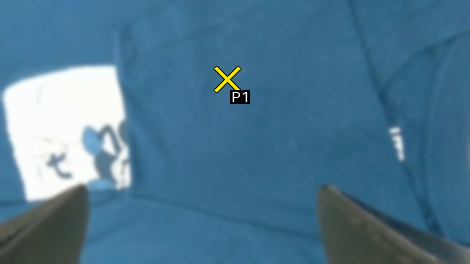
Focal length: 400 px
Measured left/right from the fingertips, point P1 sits 17 millimeters to the right.
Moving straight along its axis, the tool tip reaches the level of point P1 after 134 millimeters.
